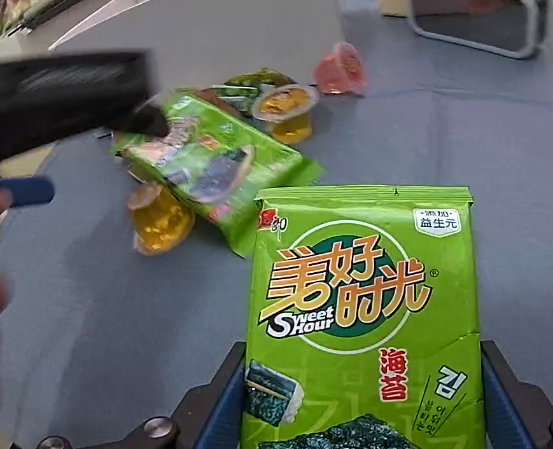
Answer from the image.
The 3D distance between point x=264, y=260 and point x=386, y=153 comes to 0.155m.
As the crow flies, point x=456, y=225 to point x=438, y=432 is 0.064m.
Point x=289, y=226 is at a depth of 0.126m.
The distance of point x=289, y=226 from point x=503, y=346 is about 0.108m.
